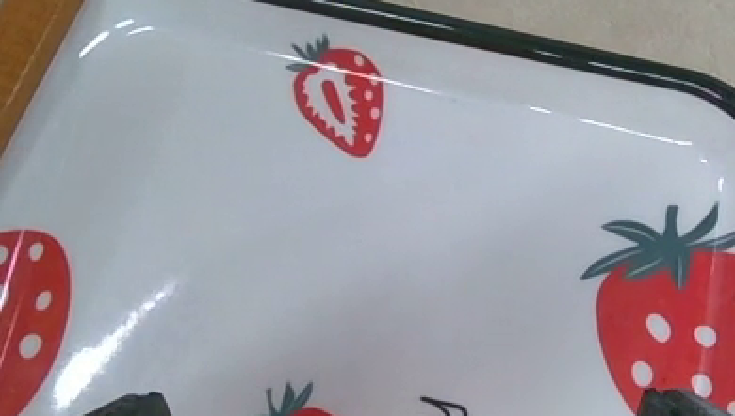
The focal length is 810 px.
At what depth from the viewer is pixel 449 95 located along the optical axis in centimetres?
28.2

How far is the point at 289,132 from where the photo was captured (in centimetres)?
28.1

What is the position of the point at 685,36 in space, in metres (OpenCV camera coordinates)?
(0.116, -0.063, 0.292)

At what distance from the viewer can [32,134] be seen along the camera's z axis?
0.276m

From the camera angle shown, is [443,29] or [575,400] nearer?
[575,400]

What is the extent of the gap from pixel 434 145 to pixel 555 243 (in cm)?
5.3

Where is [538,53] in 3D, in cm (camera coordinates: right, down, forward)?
(5.8, -5.2, 27.5)

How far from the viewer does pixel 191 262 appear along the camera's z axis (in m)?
0.271

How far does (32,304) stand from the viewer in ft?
0.881

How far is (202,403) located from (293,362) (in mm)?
31

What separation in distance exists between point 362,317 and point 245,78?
0.300ft

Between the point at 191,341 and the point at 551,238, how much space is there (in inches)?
4.83

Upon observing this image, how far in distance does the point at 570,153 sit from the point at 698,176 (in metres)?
0.045

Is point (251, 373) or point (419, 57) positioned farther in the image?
point (419, 57)

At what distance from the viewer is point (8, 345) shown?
0.867 ft

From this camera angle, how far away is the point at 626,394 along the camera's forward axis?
254 millimetres

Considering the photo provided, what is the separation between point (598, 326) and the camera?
260 mm

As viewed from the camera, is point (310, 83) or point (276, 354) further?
point (310, 83)

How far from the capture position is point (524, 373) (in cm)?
25.7

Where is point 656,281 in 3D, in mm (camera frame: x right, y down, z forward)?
(97, 24, 263)

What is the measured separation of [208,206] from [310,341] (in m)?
0.057
